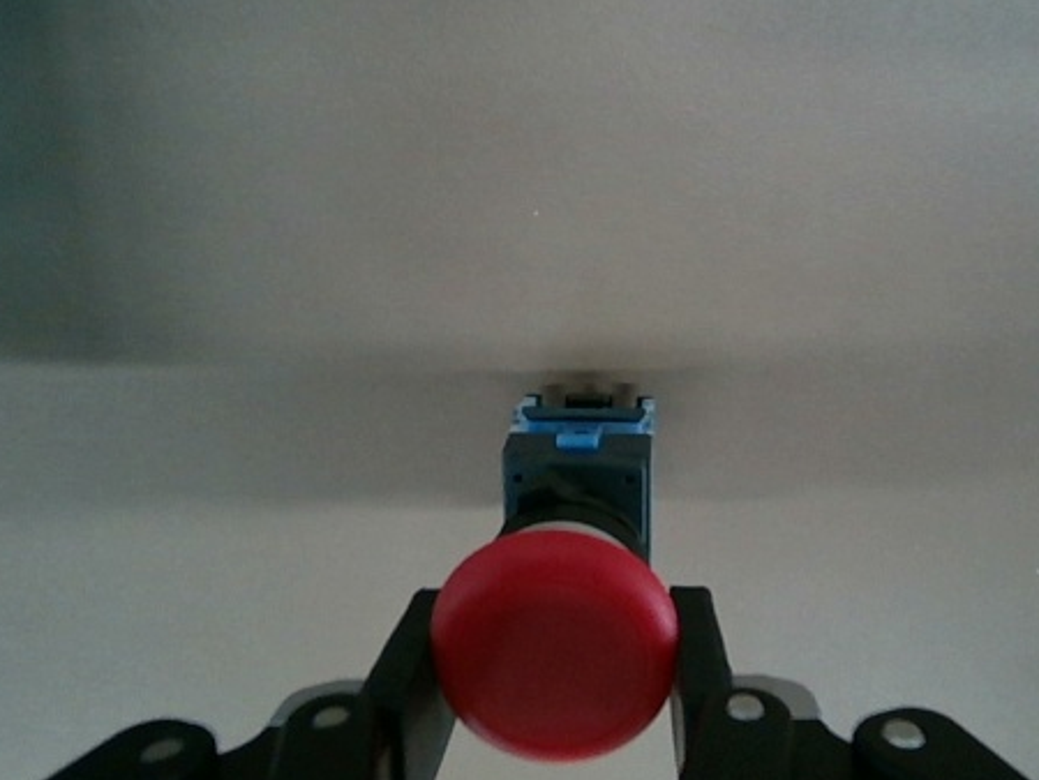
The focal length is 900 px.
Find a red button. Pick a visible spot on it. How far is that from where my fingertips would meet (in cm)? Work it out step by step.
Where the fingertips would meet: at (562, 638), depth ≈ 16.4 cm
Red button: at (552, 624), depth ≈ 13.5 cm
Forward = object depth - fingertip depth = 13.5 - 16.4 = -2.9 cm
Right of the fingertips ≈ 0.0 cm
Down from the fingertips ≈ -1.3 cm
Total distance = sqrt(forward^2 + right^2 + down^2) = sqrt((-2.9)^2 + 0.0^2 + (-1.3)^2) = 3.2 cm
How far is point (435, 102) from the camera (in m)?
0.18
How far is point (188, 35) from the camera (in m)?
0.17
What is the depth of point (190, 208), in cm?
18.9
